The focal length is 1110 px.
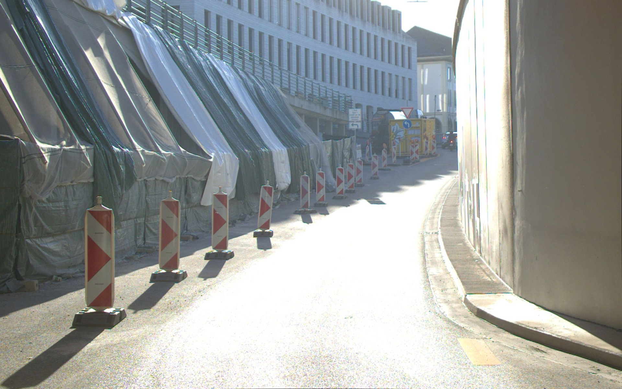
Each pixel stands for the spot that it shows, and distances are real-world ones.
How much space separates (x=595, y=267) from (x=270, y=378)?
380cm

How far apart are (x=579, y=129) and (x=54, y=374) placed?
5603mm

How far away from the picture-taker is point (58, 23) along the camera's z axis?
20.4 m

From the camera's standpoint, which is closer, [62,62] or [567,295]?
[567,295]

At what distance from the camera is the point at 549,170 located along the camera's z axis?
39.4 feet

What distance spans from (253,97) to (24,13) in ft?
71.7

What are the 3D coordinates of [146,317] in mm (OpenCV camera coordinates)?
(-1794, 1389, 12237)

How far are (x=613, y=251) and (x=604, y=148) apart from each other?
973 millimetres

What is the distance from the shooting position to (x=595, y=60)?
1066 cm

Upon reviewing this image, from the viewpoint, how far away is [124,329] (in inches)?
443

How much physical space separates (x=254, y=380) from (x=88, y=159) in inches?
364

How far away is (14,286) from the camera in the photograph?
47.7 ft

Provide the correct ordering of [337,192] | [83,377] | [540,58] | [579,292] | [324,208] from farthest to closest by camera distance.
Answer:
[337,192]
[324,208]
[540,58]
[579,292]
[83,377]

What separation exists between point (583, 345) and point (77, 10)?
15262 mm

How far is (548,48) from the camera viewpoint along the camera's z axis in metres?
11.9

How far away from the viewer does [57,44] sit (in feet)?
62.7

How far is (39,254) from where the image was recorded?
49.6 ft

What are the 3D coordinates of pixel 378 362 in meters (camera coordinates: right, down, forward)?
(0.59, 1.45, 9.39)

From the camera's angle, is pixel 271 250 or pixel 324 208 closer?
pixel 271 250

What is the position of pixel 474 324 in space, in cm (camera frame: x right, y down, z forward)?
(177, 142, 1185)

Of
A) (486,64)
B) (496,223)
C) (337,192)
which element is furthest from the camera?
(337,192)

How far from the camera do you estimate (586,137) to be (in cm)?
1086

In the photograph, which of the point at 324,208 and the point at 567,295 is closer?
the point at 567,295
